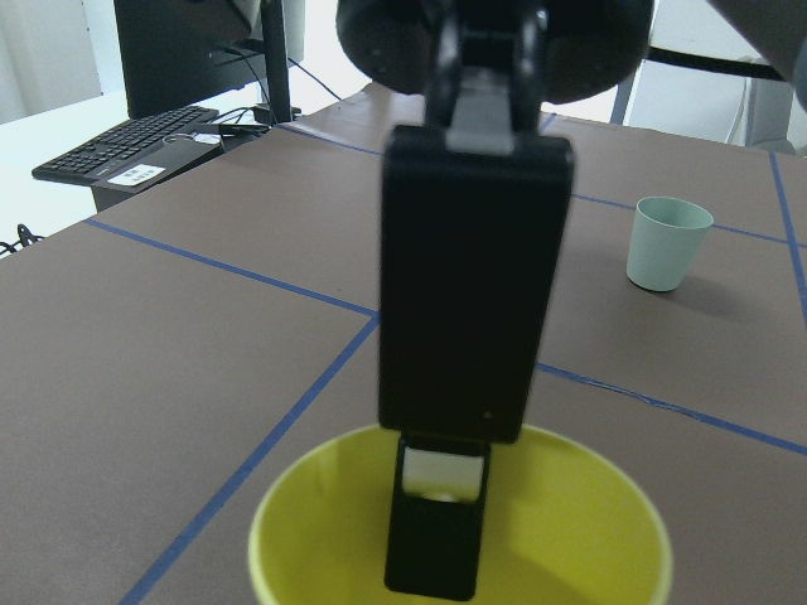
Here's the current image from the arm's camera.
(1) If a depth map placed the green cup at column 671, row 226 at the distance where the yellow cup at column 573, row 535 really is, would the mapped distance for the green cup at column 671, row 226 be too high or too low?
a: too high
b: too low
Solution: b
(2) If the camera pans steadily, which direction, right or left, makes the yellow cup at column 573, row 535 drop out of view soonest?
a: left
b: right
Solution: a
(3) With sorted(objs, key=lambda o: -o.x), would the yellow cup at column 573, row 535 appear before or after a detection at the image's centre column?
a: before
b: after
Solution: a
